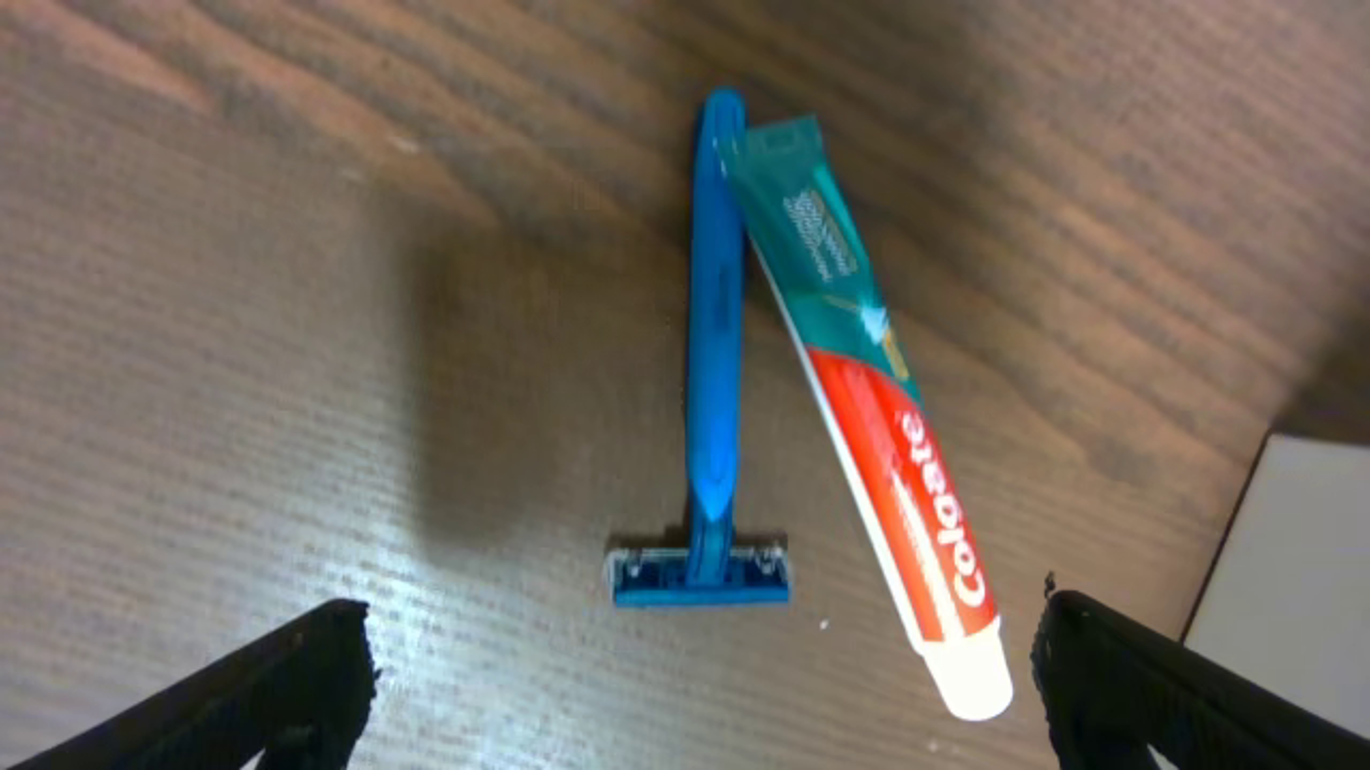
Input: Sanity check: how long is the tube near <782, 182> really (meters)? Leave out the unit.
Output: 0.148
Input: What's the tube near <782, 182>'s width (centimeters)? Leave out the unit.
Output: 2.1
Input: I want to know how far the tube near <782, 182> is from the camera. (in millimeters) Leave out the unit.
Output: 152
